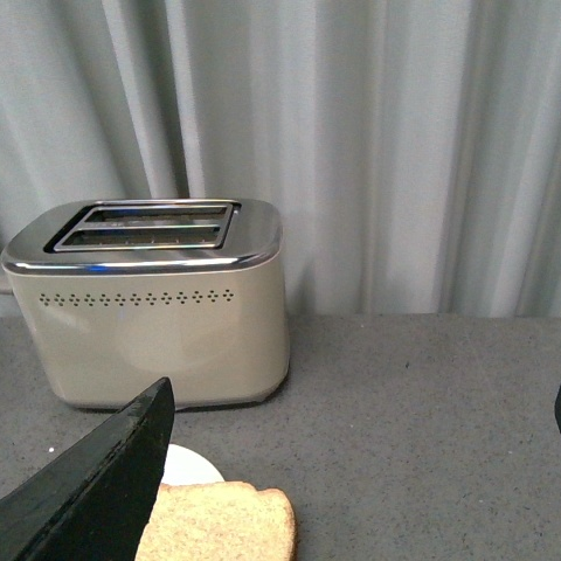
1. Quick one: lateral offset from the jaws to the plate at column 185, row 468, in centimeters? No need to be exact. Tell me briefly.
Looks like 13 centimetres to the left.
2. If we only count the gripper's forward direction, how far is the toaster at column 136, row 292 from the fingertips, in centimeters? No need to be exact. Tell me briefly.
27 centimetres ahead.
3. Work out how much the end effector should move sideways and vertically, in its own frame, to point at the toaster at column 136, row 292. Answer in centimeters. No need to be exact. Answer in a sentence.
To line the gripper up with the toaster at column 136, row 292 in its own frame, it should move 17 centimetres to the left and 14 centimetres down.
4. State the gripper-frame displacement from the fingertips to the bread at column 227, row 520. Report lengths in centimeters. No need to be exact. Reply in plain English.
Roughly 8 centimetres to the left, 26 centimetres down and 14 centimetres forward.
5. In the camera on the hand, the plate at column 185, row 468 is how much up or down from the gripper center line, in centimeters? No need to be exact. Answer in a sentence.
Go 28 centimetres down.
